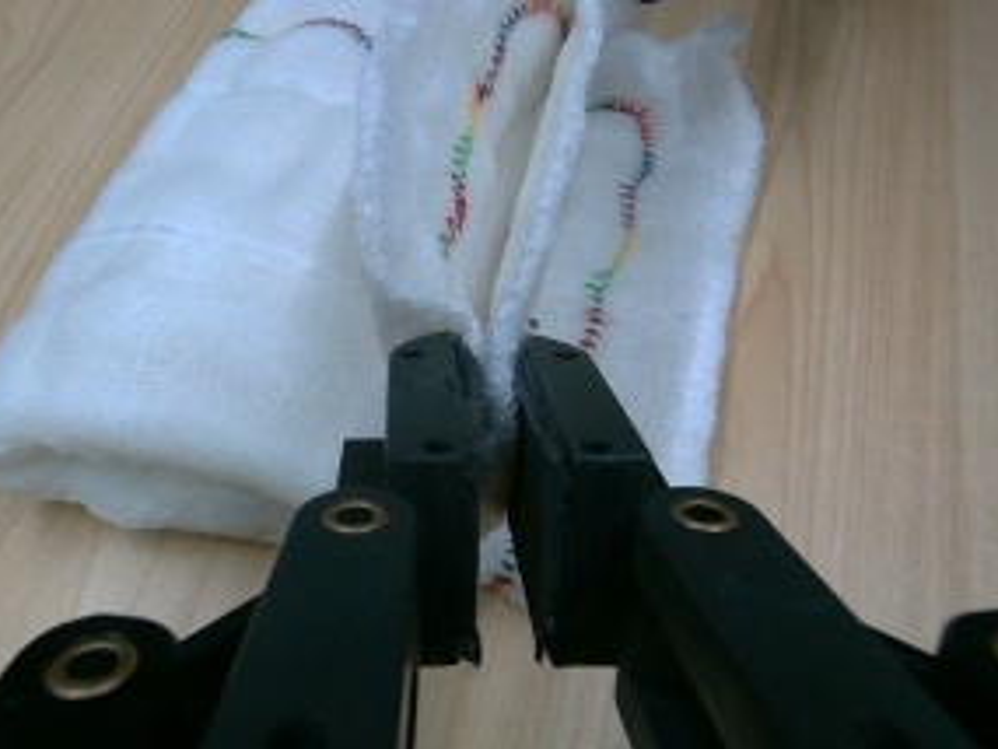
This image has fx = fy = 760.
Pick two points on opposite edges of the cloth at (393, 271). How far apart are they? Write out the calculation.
True size ~ 14.5 cm
Edge pixels: (47, 271), (737, 271)
Apparent size = 737 - 47 = 690 px
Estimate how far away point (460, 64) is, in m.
0.127
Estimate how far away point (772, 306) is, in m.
0.168
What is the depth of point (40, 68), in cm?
22.3
